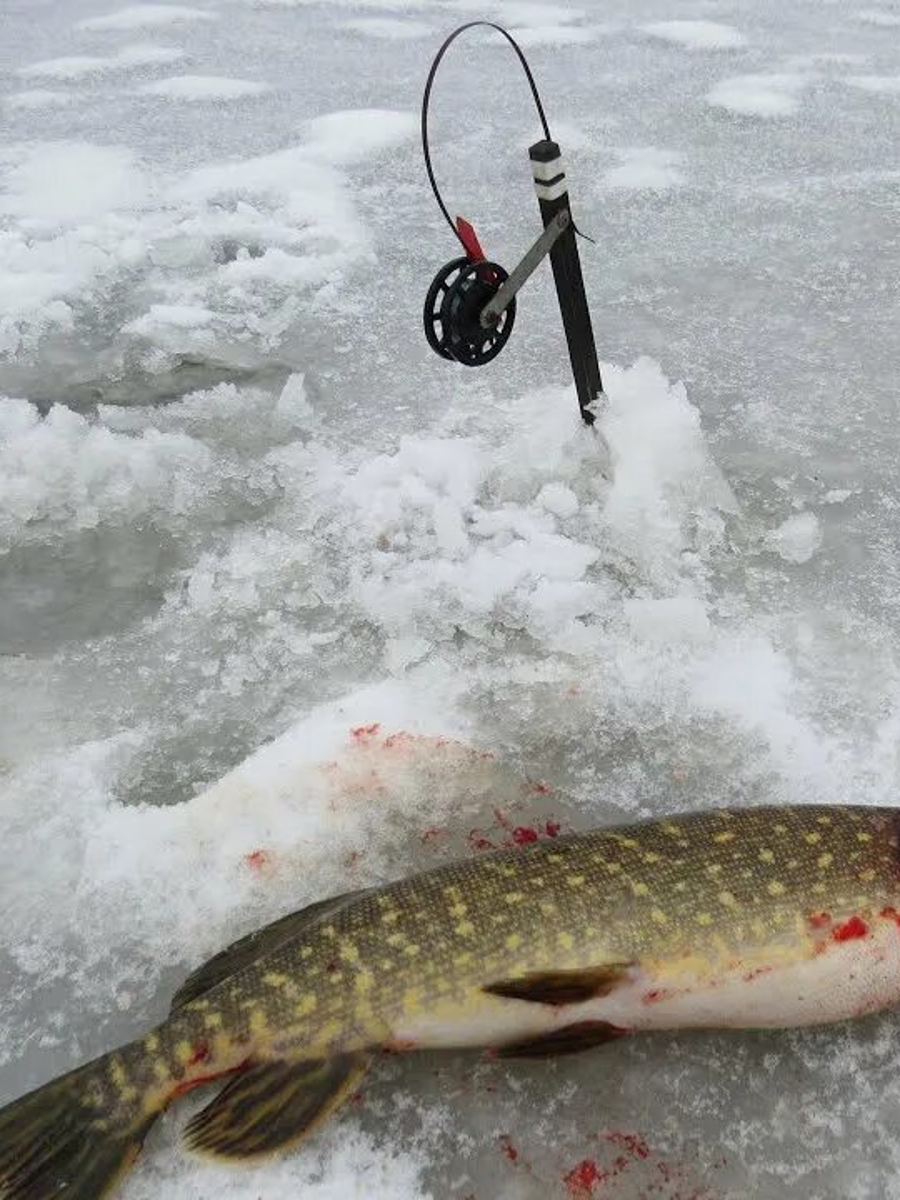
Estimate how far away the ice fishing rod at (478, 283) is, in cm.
108.0
